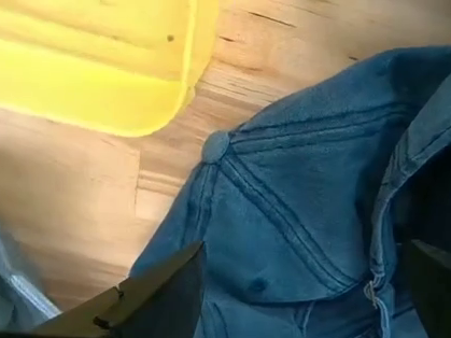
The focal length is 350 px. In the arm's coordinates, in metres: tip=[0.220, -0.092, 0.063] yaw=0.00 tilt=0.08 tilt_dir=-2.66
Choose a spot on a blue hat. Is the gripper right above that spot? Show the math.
Blue hat: pixel (337, 227)
Going straight down, the gripper lands at: (309, 189)
Gap right in the image ≈ 0.014 m
Gap up in the image ≈ -0.018 m
Image right, in the arm's axes = (cos(yaw), sin(yaw)) = (cos(0.00), sin(0.00)) = (1.000, 0.000)
Image up, in the arm's axes = (-sin(yaw), cos(yaw)) = (0.000, 1.000)
Move = gap right * image right + gap up * image up = 0.014 * (1.000, 0.000) + (-0.018) * (0.000, 1.000) = (0.014, -0.018) m
New position = tip + move = (0.220, -0.092) + (0.014, -0.018) = (0.234, -0.110) m
Distance to move = sqrt(0.014^2 + (-0.018)^2) = 0.023 m
Lined up (within 0.02 m)? 0.023 >= 0.02, so no
